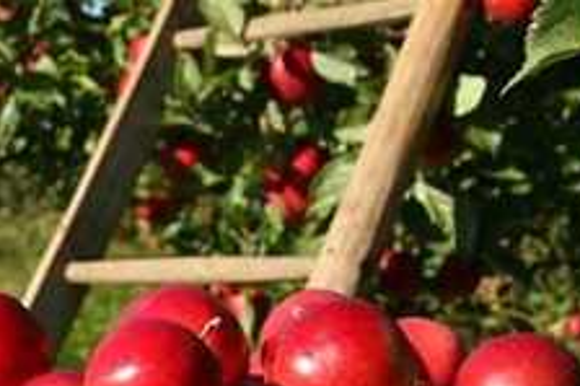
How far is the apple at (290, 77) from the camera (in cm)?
280.0
